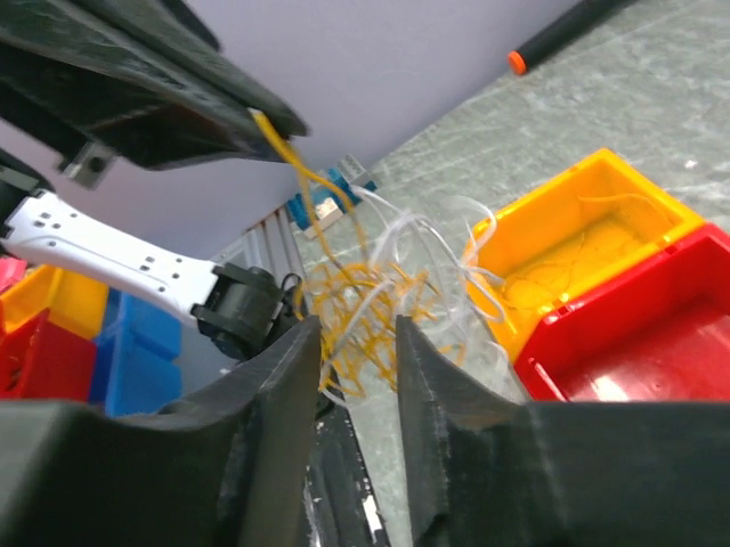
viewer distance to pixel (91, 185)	17.4 cm
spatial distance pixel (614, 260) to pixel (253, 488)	43.8 cm
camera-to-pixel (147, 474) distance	4.2 cm
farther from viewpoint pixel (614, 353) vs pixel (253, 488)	pixel (614, 353)
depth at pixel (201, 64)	11.7 cm
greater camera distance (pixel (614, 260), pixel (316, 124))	pixel (316, 124)
